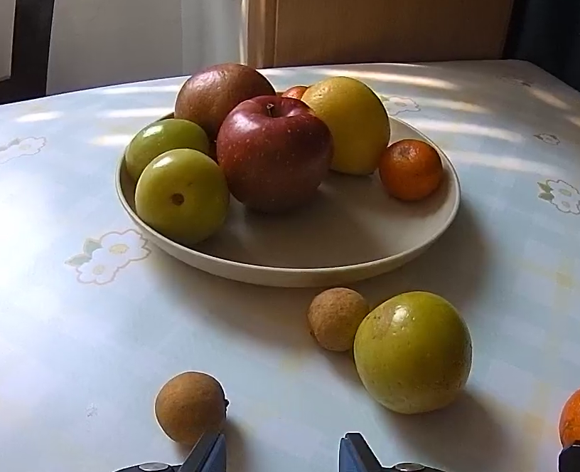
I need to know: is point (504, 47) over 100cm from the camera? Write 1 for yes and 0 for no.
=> 0
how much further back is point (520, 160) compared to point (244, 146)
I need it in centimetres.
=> 13.1cm
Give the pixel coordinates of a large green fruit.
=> (412, 353)
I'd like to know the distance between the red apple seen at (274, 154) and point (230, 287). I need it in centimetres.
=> 6.8cm
